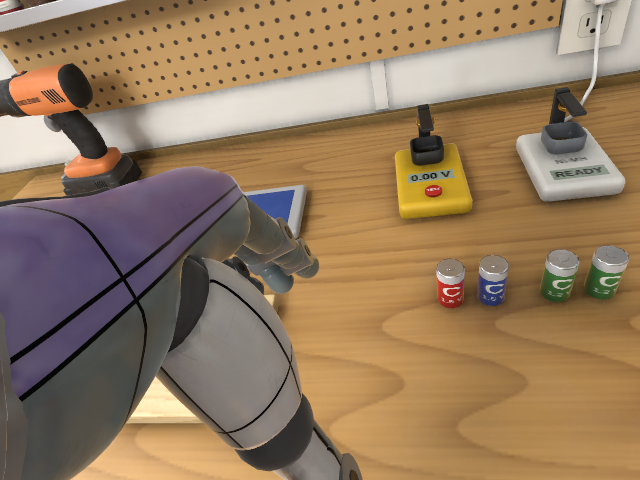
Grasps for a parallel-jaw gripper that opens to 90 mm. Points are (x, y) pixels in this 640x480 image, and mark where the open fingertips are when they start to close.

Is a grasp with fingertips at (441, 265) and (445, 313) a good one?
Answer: Yes

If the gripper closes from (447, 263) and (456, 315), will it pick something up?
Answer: Yes

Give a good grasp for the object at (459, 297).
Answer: [[435, 264], [460, 315]]

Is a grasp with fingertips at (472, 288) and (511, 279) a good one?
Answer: Yes

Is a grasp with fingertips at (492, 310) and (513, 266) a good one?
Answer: Yes

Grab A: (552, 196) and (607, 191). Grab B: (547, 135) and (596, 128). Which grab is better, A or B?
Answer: B

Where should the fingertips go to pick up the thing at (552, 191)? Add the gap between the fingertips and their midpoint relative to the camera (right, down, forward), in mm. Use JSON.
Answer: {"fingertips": [[540, 131], [593, 123]], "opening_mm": 60, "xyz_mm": [306, -140, 509]}

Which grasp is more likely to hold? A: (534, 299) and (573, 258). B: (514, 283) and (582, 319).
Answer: A

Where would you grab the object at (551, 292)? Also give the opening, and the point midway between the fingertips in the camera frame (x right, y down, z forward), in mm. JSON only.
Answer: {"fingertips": [[532, 254], [574, 310]], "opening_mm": 74, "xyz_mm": [225, 40, 398]}

